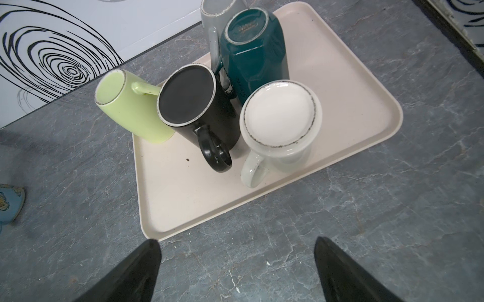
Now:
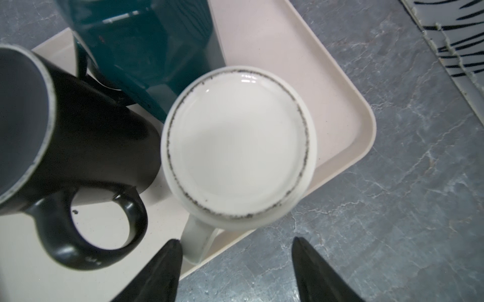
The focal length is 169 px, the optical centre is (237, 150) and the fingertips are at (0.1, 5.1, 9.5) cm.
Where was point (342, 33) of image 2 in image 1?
[381, 53]
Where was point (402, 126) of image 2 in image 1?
[434, 120]
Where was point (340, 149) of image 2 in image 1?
[372, 134]
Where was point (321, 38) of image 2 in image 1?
[361, 57]
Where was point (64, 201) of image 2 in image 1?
[208, 130]
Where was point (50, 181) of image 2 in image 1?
[202, 121]
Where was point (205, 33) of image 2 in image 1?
[280, 57]
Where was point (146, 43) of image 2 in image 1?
[255, 60]
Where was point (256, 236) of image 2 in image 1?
[300, 188]
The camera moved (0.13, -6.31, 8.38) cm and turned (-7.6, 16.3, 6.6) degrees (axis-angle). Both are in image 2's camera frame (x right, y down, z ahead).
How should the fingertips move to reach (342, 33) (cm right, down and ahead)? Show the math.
Match in image 1: (381, 53)
Lens distortion: small
With the camera's turn undone = (381, 53) rotated by (7.6, -16.3, -6.6) degrees = (310, 28)
Disparity in x = 310 - 342 = -32 px
Pixels from centre = 310 - 237 = 73 px
Depth = (focal length * move right - pixels from centre * move ahead) / disparity = (169 * 0.13 - 73 * 8.38) / (-32) = (21.97 - 611.74) / (-32) = -589.77 / (-32) = 18.4 cm
Right of the camera ~ 11.6 cm
Down from the camera ~ -11.9 cm
Offset = (right, down, depth) - fingertips = (11.6, -11.9, 18.4) - (0.1, 5.1, 9.5) = (11.5, -17.0, 8.9) cm
Is that point where the fingertips would close? no
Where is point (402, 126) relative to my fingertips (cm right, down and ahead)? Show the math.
Match in image 1: (434, 120)
Lens distortion: small
With the camera's turn undone = (434, 120) rotated by (7.6, -16.3, -6.6) degrees = (347, 90)
Disparity in x = 347 - 402 = -55 px
Pixels from centre = 347 - 237 = 110 px
Depth = (focal length * move right - pixels from centre * move ahead) / disparity = (169 * 0.13 - 110 * 8.38) / (-55) = (21.97 - 921.8) / (-55) = -899.83 / (-55) = 16.4 cm
Right of the camera ~ 16.2 cm
Down from the camera ~ -2.2 cm
Offset = (right, down, depth) - fingertips = (16.2, -2.2, 16.4) - (0.1, 5.1, 9.5) = (16.1, -7.3, 6.9) cm
Is that point where the fingertips would close? no
